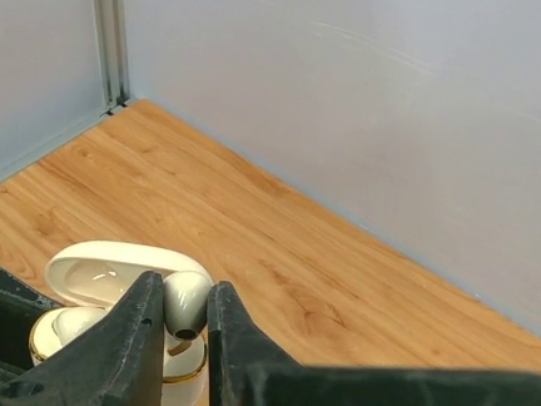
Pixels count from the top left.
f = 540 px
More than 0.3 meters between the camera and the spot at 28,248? Yes
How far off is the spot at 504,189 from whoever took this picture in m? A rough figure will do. 0.57 meters
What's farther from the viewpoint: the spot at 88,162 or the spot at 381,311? The spot at 88,162
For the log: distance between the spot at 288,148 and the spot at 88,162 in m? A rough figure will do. 0.28 meters
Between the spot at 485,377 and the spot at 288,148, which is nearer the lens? The spot at 485,377
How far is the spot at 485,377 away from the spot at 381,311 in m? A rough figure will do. 0.62 meters
